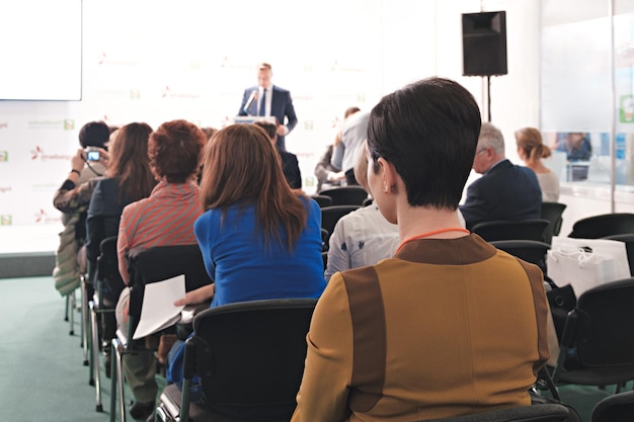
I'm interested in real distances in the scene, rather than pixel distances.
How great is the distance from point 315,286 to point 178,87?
8414 mm

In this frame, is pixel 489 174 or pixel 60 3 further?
pixel 60 3

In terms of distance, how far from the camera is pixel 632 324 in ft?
9.95

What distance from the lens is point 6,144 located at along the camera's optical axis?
9.73 metres

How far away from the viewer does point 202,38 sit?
1091 cm

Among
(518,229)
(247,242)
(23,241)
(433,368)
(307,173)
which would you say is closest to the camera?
(433,368)

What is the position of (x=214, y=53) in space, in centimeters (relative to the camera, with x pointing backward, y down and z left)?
(-1100, -212, 138)

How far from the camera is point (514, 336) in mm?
1454

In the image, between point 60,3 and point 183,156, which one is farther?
point 60,3

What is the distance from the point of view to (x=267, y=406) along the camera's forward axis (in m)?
2.55

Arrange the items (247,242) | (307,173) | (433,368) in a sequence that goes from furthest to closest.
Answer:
(307,173)
(247,242)
(433,368)

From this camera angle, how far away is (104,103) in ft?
34.3

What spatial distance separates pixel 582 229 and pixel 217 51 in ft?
23.8

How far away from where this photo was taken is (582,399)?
4328mm

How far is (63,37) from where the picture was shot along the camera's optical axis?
9.69 m

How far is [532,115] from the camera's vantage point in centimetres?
913

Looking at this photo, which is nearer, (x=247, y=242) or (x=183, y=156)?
(x=247, y=242)

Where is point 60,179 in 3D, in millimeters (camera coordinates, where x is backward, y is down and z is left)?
(-10055, -385, 3149)

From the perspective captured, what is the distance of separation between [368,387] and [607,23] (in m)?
7.04

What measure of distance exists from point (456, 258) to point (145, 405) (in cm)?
313

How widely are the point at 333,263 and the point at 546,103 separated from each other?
20.7ft

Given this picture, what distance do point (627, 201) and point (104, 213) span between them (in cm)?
476

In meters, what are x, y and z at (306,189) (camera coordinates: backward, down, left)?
(-11.62, -0.30, 0.15)
